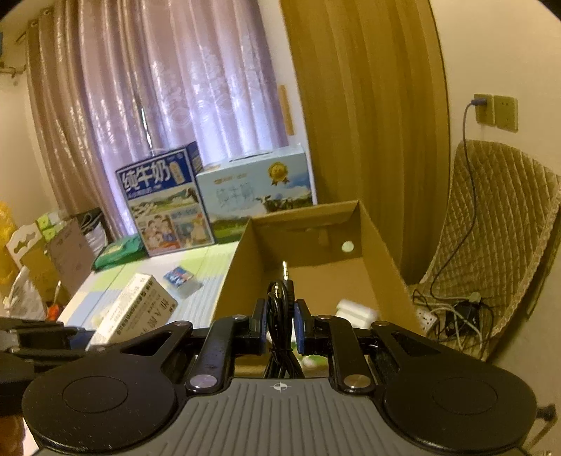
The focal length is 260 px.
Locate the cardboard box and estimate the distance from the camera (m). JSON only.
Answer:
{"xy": [309, 260], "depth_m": 0.537}

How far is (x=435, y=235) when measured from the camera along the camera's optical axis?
90.1 cm

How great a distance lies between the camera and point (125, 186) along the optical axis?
0.61 metres

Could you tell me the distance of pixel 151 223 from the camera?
26.50 inches

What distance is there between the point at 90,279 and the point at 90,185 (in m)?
1.19

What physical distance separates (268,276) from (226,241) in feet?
0.72

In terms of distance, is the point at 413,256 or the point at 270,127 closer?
the point at 413,256

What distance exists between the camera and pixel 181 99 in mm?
1340

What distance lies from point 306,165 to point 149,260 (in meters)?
0.52

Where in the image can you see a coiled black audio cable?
[282, 298]

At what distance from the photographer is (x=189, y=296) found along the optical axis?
53.6 centimetres

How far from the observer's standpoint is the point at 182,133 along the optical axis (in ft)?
4.71

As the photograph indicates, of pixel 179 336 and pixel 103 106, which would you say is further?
pixel 103 106

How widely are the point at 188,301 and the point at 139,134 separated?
1350 mm

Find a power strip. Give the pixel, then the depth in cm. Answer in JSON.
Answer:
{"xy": [427, 320], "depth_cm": 67.7}

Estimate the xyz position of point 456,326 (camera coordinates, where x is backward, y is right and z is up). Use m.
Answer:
(-0.616, 0.519, -0.245)

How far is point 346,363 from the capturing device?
0.07 m

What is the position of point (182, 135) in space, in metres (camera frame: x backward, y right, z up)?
(-1.440, -0.593, 0.653)

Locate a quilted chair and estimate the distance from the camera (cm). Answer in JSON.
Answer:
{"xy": [498, 225], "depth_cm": 50.2}

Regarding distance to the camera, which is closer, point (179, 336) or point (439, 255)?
point (179, 336)

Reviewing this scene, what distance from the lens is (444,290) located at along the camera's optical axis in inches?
30.09
